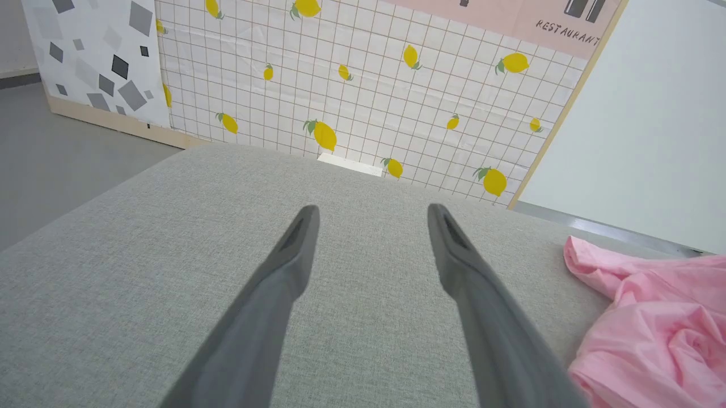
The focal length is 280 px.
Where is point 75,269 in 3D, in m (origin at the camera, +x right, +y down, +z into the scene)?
(-0.219, 0.059, 0.203)

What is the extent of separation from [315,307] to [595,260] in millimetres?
307

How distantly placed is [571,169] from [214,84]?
131.4 centimetres

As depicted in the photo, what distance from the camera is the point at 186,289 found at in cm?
20.3

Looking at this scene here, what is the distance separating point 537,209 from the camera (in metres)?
1.137

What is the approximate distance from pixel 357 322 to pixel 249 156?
0.983 ft

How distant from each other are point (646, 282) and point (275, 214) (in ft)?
1.222

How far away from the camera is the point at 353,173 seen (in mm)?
436

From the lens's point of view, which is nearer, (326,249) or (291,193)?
(326,249)

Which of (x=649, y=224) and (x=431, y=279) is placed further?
(x=649, y=224)

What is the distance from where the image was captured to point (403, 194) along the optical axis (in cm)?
40.0

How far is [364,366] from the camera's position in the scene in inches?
7.17

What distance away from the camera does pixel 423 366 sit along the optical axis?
0.189m

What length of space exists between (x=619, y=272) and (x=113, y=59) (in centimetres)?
137.2

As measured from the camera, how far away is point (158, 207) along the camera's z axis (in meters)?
0.277

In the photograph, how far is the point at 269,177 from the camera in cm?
36.0

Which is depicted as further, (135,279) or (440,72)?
(440,72)

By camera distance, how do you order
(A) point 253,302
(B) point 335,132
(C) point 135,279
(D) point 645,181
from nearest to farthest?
(A) point 253,302
(C) point 135,279
(B) point 335,132
(D) point 645,181

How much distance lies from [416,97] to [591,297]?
67.9cm

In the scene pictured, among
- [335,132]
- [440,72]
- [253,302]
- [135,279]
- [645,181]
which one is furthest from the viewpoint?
[645,181]

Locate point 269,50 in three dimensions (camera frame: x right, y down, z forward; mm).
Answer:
(-272, -426, 817)

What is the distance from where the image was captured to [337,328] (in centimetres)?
20.0

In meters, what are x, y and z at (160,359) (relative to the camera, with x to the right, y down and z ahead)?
(-0.122, 0.101, 0.162)
